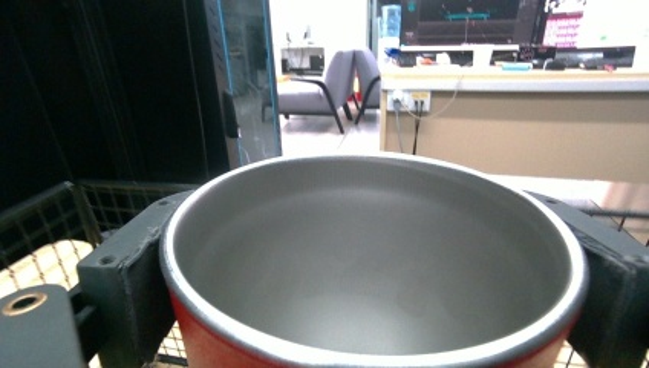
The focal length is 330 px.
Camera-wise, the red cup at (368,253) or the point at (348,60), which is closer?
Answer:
red cup at (368,253)
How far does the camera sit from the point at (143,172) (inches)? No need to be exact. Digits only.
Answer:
52
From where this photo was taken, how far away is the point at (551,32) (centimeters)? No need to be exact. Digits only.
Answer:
150
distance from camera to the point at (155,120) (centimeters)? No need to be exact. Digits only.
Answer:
125
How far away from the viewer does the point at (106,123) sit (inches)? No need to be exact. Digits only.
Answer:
48
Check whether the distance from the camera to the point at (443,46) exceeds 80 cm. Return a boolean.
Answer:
true
